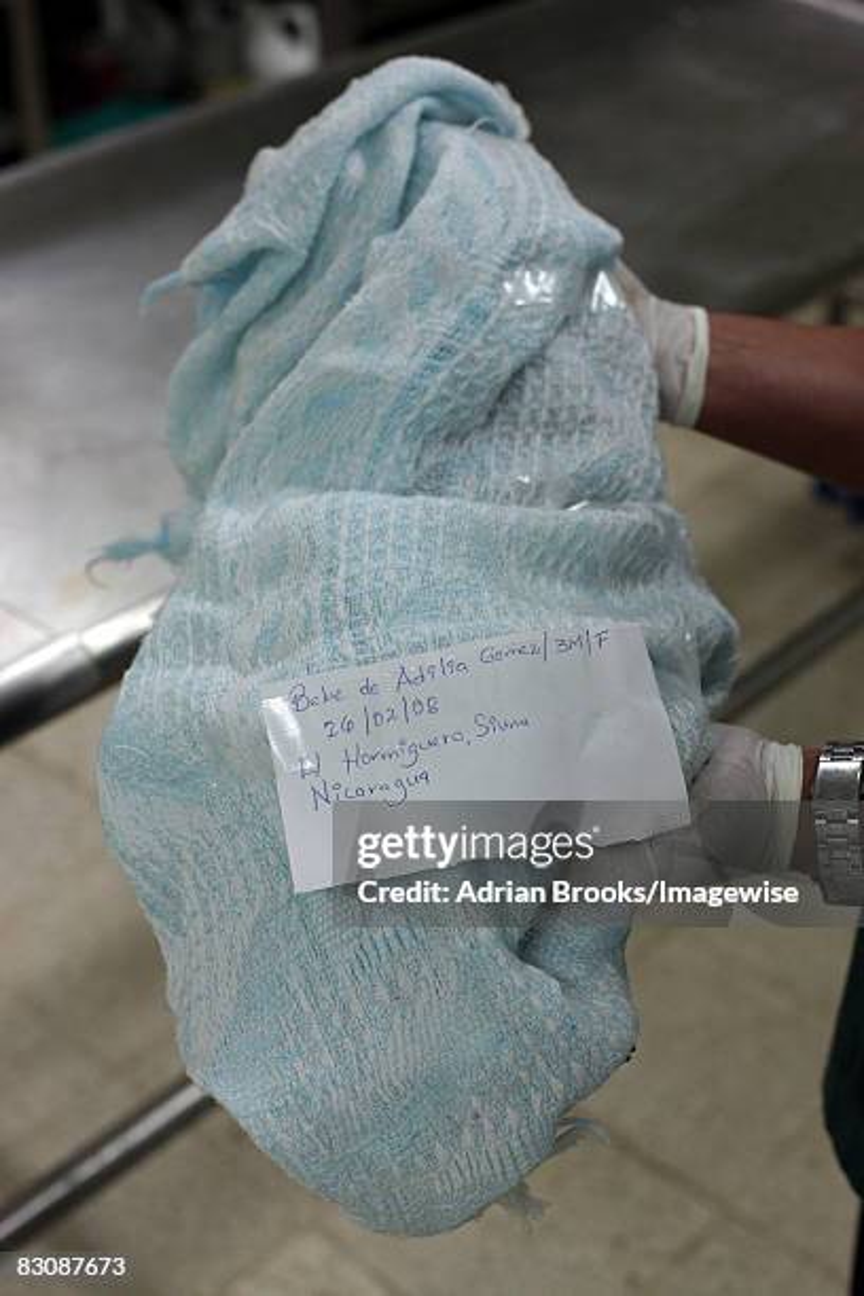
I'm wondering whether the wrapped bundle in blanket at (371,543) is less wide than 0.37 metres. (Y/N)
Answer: Y
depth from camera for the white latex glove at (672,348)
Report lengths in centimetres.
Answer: 134.9 centimetres
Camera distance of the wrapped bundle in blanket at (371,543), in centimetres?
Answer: 110.5 centimetres
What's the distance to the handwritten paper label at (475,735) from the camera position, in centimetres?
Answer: 106.3 centimetres
